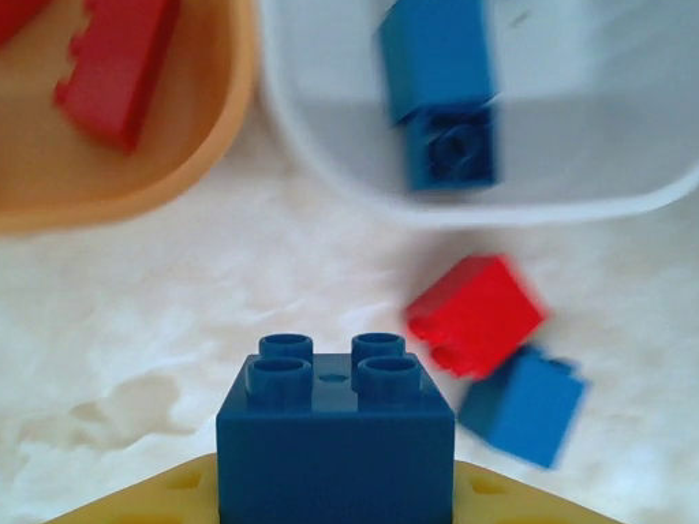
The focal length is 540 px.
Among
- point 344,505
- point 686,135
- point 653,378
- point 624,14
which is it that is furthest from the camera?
point 653,378

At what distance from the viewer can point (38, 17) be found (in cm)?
19.1

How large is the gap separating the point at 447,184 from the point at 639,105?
0.09 meters

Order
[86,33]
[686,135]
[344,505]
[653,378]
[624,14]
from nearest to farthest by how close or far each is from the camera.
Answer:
[344,505]
[86,33]
[686,135]
[624,14]
[653,378]

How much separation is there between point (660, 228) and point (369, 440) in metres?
0.24

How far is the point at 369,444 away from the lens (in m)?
0.07

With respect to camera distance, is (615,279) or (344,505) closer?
(344,505)

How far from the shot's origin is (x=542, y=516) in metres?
0.07

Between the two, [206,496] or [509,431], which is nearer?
[206,496]

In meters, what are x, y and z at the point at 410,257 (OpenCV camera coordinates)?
(0.025, -0.002, 0.227)

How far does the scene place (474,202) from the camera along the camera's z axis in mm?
231

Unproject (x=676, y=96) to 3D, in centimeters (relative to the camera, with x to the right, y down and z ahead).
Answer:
(12.1, -6.1, 20.5)

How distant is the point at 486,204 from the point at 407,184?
0.126ft

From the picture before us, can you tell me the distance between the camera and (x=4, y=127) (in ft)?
0.62

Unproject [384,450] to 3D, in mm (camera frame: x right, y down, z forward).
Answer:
(4, 24, 66)

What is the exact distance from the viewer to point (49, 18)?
19.2 cm

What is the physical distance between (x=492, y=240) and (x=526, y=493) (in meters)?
0.17

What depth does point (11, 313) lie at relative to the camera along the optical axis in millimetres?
192

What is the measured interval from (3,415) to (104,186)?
93 mm

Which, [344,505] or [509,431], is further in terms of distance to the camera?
[509,431]

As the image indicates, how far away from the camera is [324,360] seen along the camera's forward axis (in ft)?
0.31

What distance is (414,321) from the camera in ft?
0.70

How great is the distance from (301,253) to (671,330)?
0.592 feet
